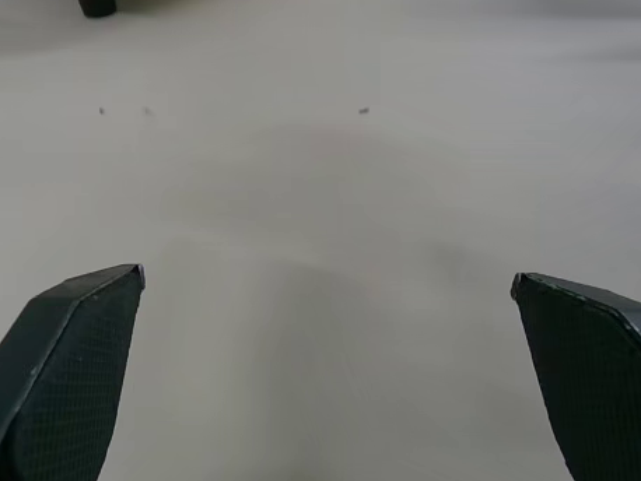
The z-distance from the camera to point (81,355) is 69mm.
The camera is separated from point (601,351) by 75mm.
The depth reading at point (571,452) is 81mm.
